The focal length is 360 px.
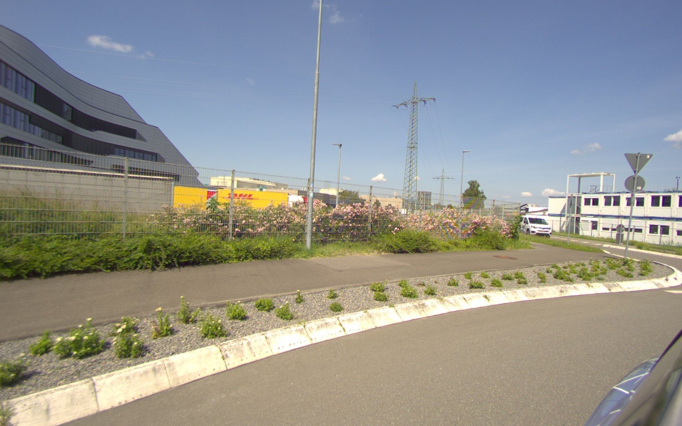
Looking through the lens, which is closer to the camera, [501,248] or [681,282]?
[681,282]

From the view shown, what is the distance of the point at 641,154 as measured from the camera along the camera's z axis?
13.2m

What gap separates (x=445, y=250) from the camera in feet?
39.7

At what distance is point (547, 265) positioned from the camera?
1055cm

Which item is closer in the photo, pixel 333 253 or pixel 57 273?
pixel 57 273

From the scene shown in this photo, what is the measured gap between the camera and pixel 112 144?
239 ft

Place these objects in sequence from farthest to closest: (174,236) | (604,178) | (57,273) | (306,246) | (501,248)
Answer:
(604,178) → (501,248) → (306,246) → (174,236) → (57,273)

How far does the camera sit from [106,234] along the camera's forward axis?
6.71 m

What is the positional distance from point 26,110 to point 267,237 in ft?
183

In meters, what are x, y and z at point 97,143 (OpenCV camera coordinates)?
(-47.58, -13.18, 69.31)

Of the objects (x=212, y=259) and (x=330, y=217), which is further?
(x=330, y=217)

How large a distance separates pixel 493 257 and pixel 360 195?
454 centimetres

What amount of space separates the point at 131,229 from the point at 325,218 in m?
5.12

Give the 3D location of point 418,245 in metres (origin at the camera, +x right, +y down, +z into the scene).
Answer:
(2.42, 0.98, 11.25)

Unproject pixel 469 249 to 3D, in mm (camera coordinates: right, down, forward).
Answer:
(4690, 1290, 13254)

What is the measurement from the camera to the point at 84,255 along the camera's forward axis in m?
6.18

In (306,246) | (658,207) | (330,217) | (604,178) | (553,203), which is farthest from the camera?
(553,203)

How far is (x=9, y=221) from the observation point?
19.6 ft

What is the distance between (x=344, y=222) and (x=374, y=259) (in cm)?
209

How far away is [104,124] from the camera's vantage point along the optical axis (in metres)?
70.9

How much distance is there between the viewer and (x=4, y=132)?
4113 centimetres

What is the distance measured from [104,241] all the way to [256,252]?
2935 millimetres

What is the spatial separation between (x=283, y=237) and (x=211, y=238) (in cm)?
192
